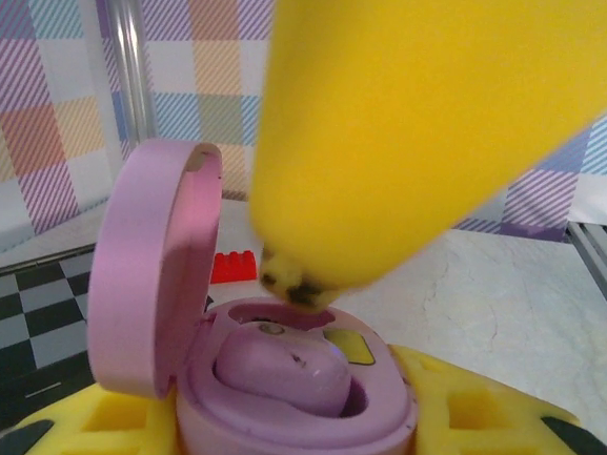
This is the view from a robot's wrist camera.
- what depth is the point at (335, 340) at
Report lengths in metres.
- 0.081 metres
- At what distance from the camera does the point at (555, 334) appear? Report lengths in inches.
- 15.4 inches
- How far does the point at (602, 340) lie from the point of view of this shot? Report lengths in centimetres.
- 38.2 centimetres
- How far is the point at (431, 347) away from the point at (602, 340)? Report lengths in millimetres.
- 158 millimetres
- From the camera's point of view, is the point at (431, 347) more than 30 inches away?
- nope
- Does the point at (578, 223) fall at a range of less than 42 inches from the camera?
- yep
